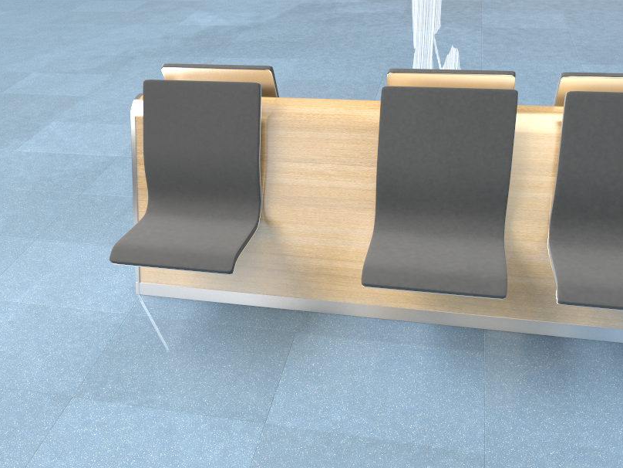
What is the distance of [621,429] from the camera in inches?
90.1

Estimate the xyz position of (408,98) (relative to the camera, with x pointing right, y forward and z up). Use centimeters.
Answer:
(36, 256, 50)

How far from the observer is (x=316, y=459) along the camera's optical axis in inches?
87.5

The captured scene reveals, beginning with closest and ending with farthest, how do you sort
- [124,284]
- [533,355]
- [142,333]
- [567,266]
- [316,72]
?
[567,266], [533,355], [142,333], [124,284], [316,72]

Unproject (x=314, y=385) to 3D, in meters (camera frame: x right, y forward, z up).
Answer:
(0.01, 2.51, -0.56)

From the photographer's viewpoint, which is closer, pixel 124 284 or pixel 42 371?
pixel 42 371

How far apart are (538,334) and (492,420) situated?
52cm

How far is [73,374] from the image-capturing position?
2.60 meters

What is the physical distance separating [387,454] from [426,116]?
3.99 feet

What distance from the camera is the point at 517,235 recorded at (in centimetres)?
264

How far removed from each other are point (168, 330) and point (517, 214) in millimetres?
1466

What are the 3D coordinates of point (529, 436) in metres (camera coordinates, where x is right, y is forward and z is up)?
(0.72, 2.27, -0.67)

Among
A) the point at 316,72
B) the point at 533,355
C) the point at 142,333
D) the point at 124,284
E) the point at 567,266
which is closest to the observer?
the point at 567,266

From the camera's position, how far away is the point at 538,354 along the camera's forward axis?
2605mm

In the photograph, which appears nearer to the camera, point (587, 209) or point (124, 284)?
point (587, 209)

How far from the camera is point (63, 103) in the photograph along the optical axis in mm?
5104

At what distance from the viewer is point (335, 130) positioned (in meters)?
2.70

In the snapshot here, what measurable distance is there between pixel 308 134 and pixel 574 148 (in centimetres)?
99

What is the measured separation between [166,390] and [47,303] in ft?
2.74

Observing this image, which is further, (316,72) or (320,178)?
(316,72)

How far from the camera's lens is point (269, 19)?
6861 millimetres

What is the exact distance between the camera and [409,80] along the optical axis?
8.98ft

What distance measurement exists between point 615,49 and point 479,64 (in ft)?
3.80
